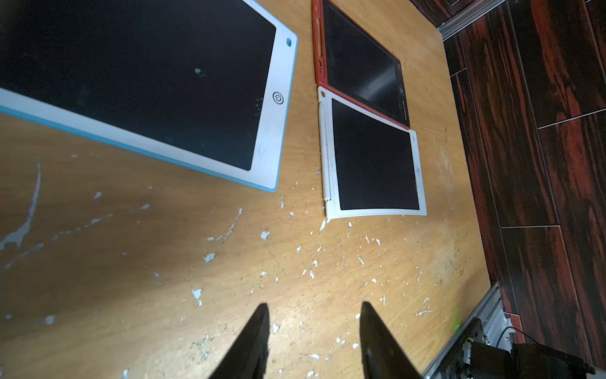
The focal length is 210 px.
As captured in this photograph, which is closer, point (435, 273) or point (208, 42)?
point (208, 42)

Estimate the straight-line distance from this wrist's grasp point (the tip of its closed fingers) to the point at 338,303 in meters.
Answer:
0.17

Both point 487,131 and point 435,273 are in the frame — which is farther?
point 487,131

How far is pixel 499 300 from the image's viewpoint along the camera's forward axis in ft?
1.89

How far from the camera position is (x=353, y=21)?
349 mm

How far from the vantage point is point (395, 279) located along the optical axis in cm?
31.9

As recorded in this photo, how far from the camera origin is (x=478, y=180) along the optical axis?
2.058 feet

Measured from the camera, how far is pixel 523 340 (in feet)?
1.88

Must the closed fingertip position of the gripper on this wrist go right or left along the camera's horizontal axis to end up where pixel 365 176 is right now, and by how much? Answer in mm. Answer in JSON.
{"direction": "right", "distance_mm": 81}

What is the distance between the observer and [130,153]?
0.488 feet

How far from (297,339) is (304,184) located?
146 mm

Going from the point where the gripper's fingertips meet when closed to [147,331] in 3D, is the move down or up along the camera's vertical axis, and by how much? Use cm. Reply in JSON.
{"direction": "down", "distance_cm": 3.6}

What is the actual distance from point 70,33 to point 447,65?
81.6 centimetres

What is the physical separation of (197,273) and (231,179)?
7.5cm

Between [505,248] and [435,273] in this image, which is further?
[505,248]

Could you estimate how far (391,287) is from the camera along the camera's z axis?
309 mm

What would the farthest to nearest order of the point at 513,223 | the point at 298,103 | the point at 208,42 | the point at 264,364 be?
1. the point at 513,223
2. the point at 298,103
3. the point at 208,42
4. the point at 264,364

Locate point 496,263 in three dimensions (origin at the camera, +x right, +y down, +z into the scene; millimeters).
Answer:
(533, 191, 605)

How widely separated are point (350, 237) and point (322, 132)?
0.13 meters

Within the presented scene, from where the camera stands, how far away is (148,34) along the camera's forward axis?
6.53 inches

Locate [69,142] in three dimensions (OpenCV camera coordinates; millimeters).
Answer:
(-150, -29, 132)

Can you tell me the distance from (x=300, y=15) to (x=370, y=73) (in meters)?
0.14

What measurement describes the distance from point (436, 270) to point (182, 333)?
1.373 feet

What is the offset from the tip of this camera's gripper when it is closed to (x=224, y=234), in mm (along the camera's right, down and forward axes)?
(-72, -16, 83)

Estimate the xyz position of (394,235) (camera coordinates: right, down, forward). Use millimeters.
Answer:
(133, 64, 333)

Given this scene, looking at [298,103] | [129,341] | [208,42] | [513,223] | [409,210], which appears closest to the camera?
[129,341]

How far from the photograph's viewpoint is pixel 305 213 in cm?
23.3
